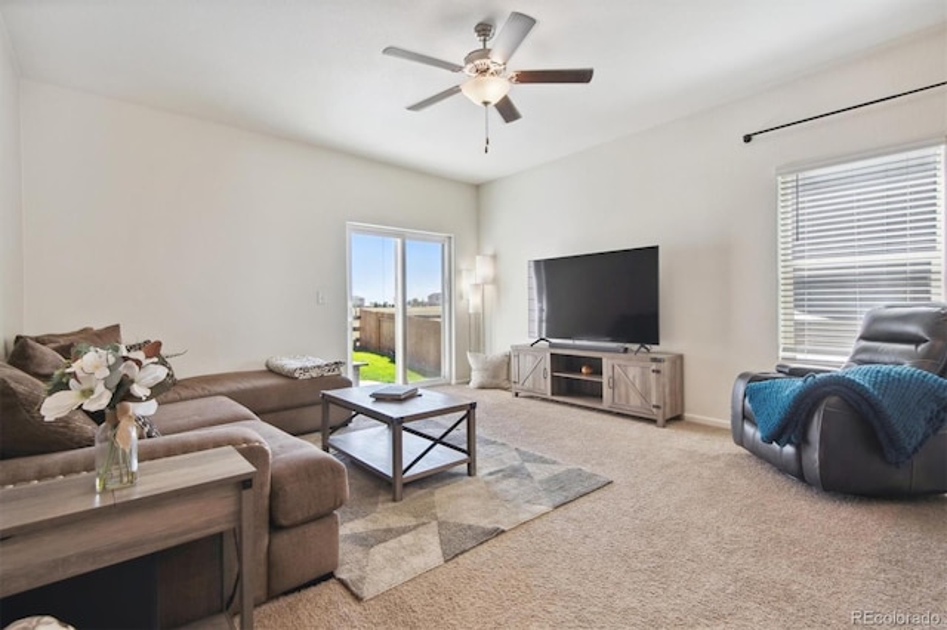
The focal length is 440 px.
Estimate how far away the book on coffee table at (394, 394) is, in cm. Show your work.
Edges: (370, 393), (418, 393)
True size ~ 31.1 cm
Size in the image = 418 - 370 = 48 px
Distance = focal length * true size / size in the image = 440 * 31.1 / 48 = 285.1 cm
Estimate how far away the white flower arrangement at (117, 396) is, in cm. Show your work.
Edges: (48, 385), (173, 385)
True size ~ 32.8 cm
Size in the image = 173 - 48 = 125 px
Distance = focal length * true size / size in the image = 440 * 32.8 / 125 = 115.5 cm
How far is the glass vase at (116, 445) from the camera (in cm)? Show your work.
Edges: (116, 408), (116, 489)
True size ~ 21.7 cm
Size in the image = 489 - 408 = 81 px
Distance = focal length * true size / size in the image = 440 * 21.7 / 81 = 117.9 cm
